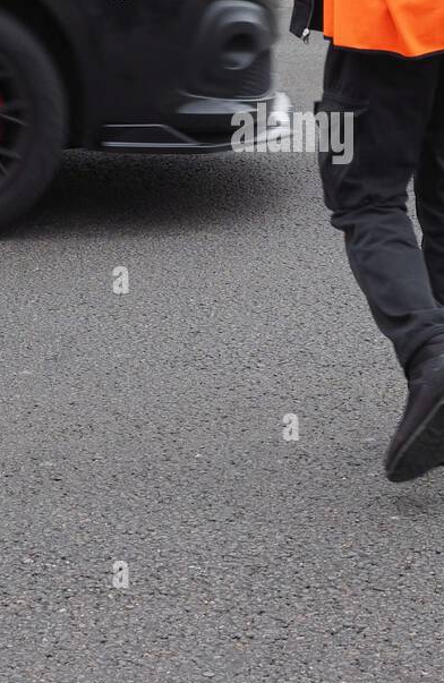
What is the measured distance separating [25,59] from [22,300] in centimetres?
97

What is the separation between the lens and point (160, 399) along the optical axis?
18.5ft

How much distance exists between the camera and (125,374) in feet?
19.3

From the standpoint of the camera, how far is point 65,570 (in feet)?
14.4

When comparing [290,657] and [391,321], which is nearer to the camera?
[290,657]

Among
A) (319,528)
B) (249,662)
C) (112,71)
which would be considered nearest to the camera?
(249,662)

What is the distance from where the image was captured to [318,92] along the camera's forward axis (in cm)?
1101

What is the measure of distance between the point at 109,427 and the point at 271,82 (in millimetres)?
2583

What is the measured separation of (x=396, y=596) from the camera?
423 cm

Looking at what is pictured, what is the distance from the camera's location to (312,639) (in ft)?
13.2

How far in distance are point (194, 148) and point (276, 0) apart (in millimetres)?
603

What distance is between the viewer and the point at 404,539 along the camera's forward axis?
15.0 feet

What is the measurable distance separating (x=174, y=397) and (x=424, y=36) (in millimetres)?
1295

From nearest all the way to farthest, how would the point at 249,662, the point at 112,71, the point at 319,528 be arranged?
the point at 249,662 < the point at 319,528 < the point at 112,71

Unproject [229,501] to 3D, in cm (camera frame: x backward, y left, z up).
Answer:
(-483, -2, -32)

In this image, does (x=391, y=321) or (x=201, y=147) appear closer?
(x=391, y=321)

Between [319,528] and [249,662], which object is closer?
[249,662]

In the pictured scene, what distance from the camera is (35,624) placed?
13.5 ft

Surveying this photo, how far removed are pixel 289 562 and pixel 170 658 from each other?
56cm

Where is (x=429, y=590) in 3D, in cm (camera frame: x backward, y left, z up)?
(-427, -37, -44)

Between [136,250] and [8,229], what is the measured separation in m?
0.52

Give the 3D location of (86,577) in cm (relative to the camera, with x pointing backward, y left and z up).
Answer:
(-436, 24, -42)

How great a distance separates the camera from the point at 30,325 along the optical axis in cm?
642
